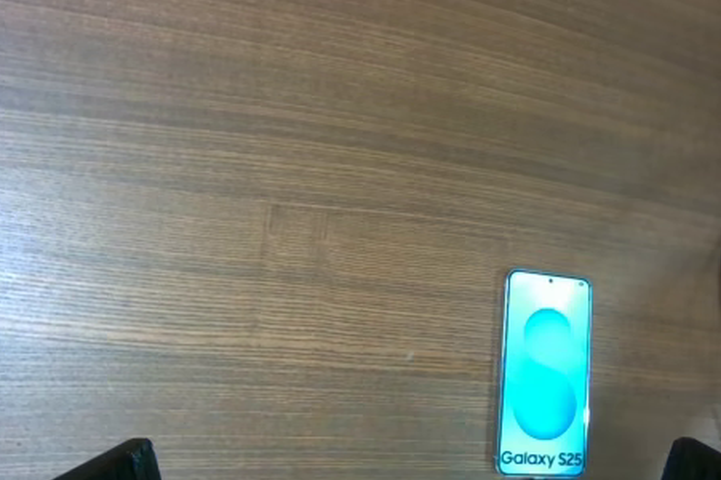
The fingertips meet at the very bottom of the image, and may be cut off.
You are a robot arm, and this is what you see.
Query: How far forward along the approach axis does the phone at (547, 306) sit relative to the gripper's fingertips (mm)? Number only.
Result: 266
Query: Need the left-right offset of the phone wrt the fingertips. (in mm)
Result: right by 98
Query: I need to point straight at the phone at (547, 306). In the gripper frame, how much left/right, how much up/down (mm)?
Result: right by 98, then down by 112
